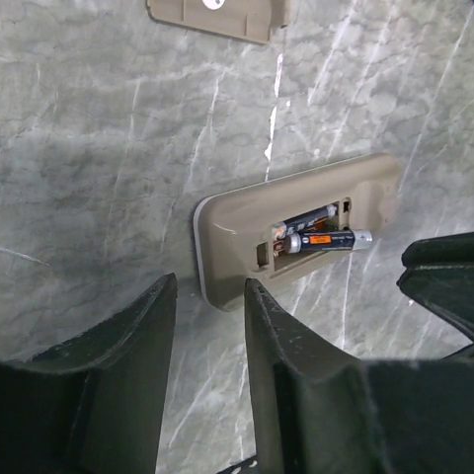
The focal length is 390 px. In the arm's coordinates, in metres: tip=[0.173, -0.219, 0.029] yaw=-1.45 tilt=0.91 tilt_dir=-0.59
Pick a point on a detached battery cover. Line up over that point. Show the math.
Detached battery cover: pixel (250, 20)
Spot straight below the gripper: (200, 280)
Error right in the image ≈ 0.029 m
Error up in the image ≈ 0.101 m
Image right, in the arm's axes = (cos(yaw), sin(yaw)) = (cos(-1.45), sin(-1.45)) = (0.121, -0.993)
Image up, in the arm's axes = (-sin(yaw), cos(yaw)) = (0.993, 0.121)
Move = error right × image right + error up × image up = 0.029 × (0.121, -0.993) + 0.101 × (0.993, 0.121) = (0.104, -0.017) m
Goal = tip + move = (0.173, -0.219) + (0.104, -0.017) = (0.277, -0.236) m
Length of the move = √(0.104² + (-0.017)²) = 0.105 m
Already lined up (within 0.02 m)? 0.105 ≥ 0.02, so no
